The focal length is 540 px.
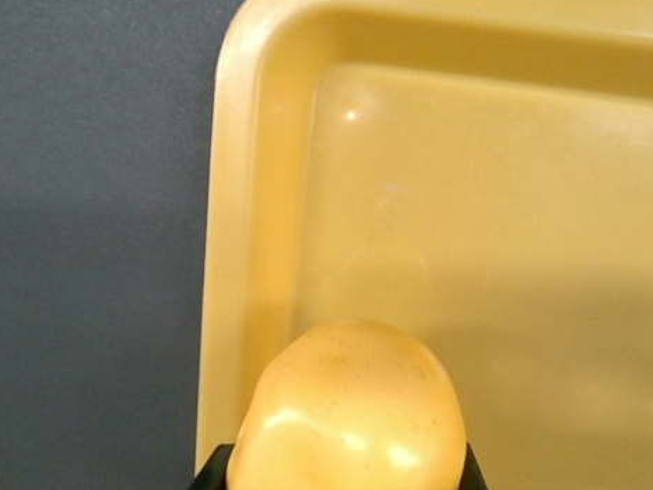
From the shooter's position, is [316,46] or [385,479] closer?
[385,479]

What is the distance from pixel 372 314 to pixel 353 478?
3.42 inches

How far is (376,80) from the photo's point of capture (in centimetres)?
18.8

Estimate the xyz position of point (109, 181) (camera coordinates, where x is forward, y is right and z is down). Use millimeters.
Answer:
(209, -79, -23)

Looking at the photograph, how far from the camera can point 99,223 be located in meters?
0.21

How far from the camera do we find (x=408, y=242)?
194 mm

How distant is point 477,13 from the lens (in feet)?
0.54

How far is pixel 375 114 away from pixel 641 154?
3.66 inches

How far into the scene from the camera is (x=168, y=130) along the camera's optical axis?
8.00 inches

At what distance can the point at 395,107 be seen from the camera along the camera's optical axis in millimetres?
189

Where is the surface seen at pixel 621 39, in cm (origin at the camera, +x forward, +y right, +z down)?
(16.0, 8.9, -6.2)

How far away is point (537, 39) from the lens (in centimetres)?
16.6

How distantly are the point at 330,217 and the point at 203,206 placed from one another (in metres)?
0.05

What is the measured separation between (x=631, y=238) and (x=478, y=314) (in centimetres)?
6.0

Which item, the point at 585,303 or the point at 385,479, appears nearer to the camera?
the point at 385,479

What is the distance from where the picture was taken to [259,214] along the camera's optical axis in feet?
0.58

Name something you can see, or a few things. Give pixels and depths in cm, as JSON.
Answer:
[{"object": "potato", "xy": [348, 436], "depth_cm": 11.9}]

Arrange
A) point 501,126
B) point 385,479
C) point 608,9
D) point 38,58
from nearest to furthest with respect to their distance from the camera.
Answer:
point 385,479
point 608,9
point 501,126
point 38,58
